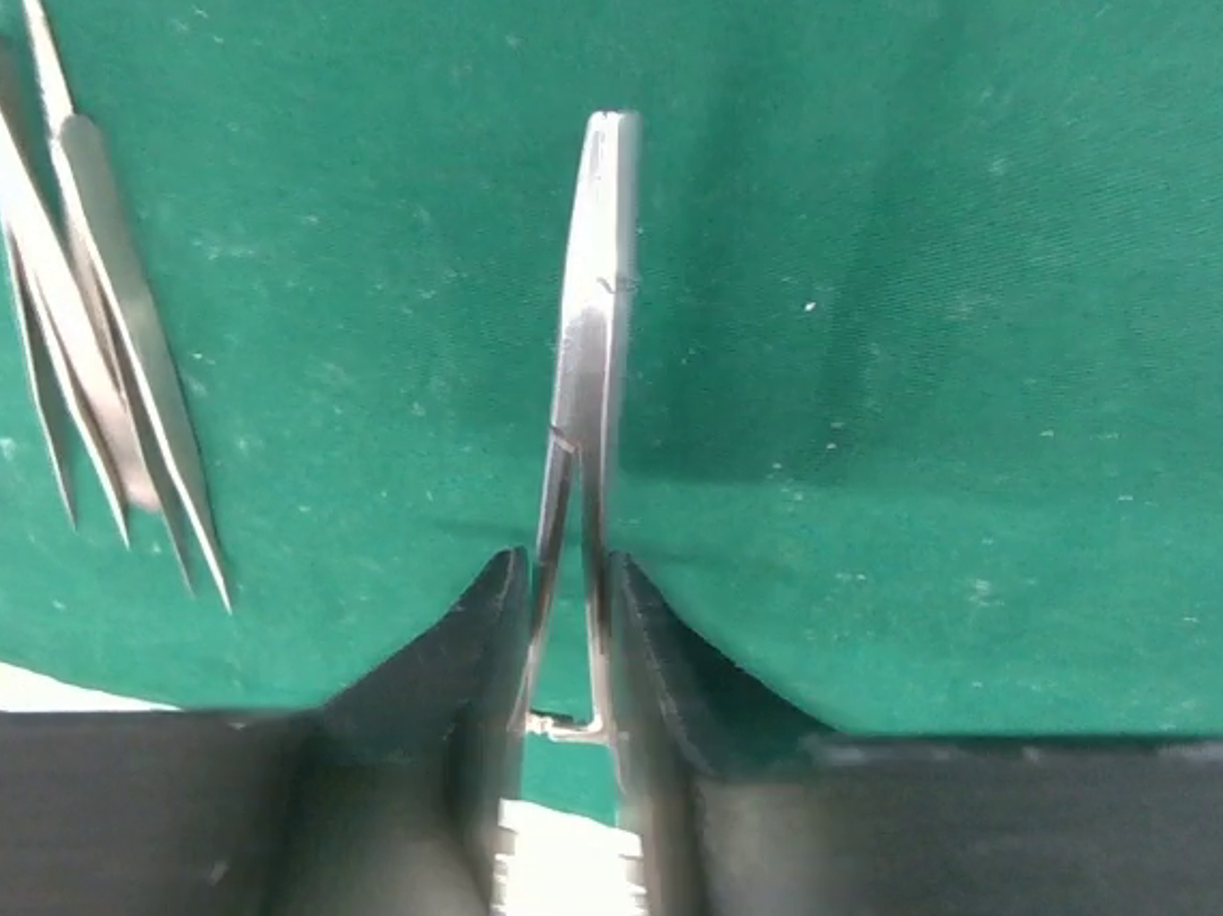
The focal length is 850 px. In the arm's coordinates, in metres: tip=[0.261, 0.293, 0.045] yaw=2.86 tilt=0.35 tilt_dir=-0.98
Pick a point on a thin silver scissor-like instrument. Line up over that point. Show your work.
Thin silver scissor-like instrument: pixel (593, 451)
Where the gripper would land: (605, 479)
Offset right in the picture: about 0.004 m
Offset up in the picture: about 0.025 m
Picture right, in the arm's axes = (cos(yaw), sin(yaw)) = (cos(2.86), sin(2.86)) = (-0.961, 0.278)
Picture up, in the arm's axes = (-sin(yaw), cos(yaw)) = (-0.278, -0.961)
Move = offset right * picture right + offset up * picture up = 0.004 * (-0.961, 0.278) + 0.025 * (-0.278, -0.961) = (-0.011, -0.023) m
Target = tip + move = (0.261, 0.293) + (-0.011, -0.023) = (0.250, 0.270) m
Distance to move = sqrt((-0.011)^2 + (-0.023)^2) = 0.025 m
Lined up already (within 0.02 m)? 0.025 >= 0.02, so no
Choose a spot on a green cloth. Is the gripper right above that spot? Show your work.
Green cloth: pixel (936, 425)
Where the gripper would land: (605, 479)
Offset right in the picture: about 0.058 m
Offset up in the picture: about 0.023 m
Picture right, in the arm's axes = (cos(yaw), sin(yaw)) = (cos(2.86), sin(2.86)) = (-0.961, 0.278)
Picture up, in the arm's axes = (-sin(yaw), cos(yaw)) = (-0.278, -0.961)
Move = offset right * picture right + offset up * picture up = 0.058 * (-0.961, 0.278) + 0.023 * (-0.278, -0.961) = (-0.062, -0.006) m
Target = tip + move = (0.261, 0.293) + (-0.062, -0.006) = (0.199, 0.287) m
Distance to move = sqrt((-0.062)^2 + (-0.006)^2) = 0.062 m
Lined up (within 0.02 m)? 0.062 >= 0.02, so no
